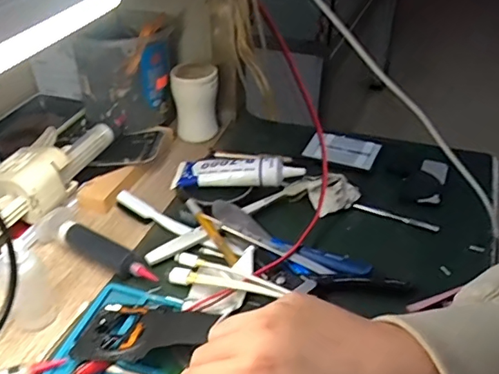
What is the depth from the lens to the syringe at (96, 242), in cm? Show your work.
Edge pixels: (35, 224), (159, 280)
Actual size parallel to the image plane ~ 12.5 cm
Size in pixels = sqrt((159 - 35)**2 + (280 - 224)**2) = 136 px
Focal length ~ 510 px
Depth = focal length * actual size / size in pixels = 510 * 12.5 / 136 = 46.9 cm
